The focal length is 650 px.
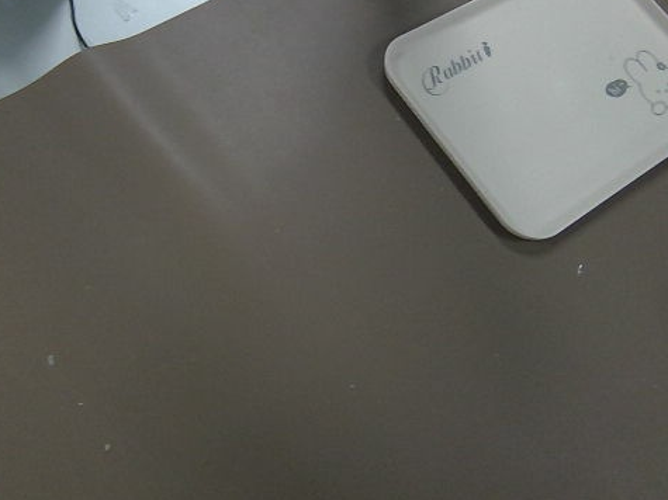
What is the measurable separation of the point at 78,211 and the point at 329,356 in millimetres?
219

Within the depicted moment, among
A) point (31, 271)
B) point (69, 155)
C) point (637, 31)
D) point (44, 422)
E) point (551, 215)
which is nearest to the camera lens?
point (44, 422)

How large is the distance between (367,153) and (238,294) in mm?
166

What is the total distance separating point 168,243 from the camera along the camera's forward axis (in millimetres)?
492

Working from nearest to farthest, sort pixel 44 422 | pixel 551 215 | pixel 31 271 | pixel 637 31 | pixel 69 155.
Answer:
pixel 44 422
pixel 31 271
pixel 69 155
pixel 551 215
pixel 637 31

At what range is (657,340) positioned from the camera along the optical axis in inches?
21.74

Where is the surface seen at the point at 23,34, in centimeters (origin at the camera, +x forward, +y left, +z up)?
(63.9, 31.3, 21.8)

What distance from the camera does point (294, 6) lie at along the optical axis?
592 millimetres

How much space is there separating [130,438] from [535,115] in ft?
1.441

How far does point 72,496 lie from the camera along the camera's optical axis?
0.422 metres

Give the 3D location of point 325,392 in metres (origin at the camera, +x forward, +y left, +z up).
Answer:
(0.480, 0.006, -0.104)

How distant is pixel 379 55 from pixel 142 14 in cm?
26.6

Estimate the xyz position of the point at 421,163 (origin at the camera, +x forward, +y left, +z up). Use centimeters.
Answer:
(56.3, -7.4, 7.4)

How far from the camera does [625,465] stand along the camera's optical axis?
50.9cm

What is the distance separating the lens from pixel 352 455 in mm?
469

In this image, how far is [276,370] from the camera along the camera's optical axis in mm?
478

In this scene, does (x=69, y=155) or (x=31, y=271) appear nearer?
(x=31, y=271)

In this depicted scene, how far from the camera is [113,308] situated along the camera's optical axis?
1.533 ft

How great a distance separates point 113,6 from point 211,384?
434mm

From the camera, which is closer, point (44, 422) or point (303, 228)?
point (44, 422)

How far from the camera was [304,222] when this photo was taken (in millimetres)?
521

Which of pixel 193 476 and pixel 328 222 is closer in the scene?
pixel 193 476
